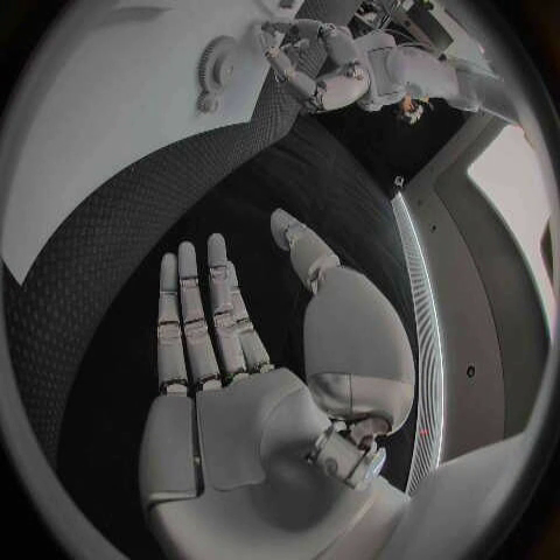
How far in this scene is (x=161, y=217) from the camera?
0.199 metres

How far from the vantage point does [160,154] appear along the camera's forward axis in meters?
0.132

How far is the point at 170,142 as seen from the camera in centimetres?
13.4

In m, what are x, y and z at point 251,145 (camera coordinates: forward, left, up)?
(0.361, 0.065, 0.289)

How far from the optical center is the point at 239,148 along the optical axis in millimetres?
317

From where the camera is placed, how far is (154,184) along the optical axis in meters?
0.150

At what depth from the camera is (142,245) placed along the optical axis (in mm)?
184

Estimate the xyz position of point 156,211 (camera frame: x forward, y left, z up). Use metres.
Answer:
(0.182, 0.171, 0.079)

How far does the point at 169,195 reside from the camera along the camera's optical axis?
0.191 m

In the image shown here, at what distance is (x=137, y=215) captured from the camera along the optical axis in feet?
0.476

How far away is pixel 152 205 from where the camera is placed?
0.542 ft
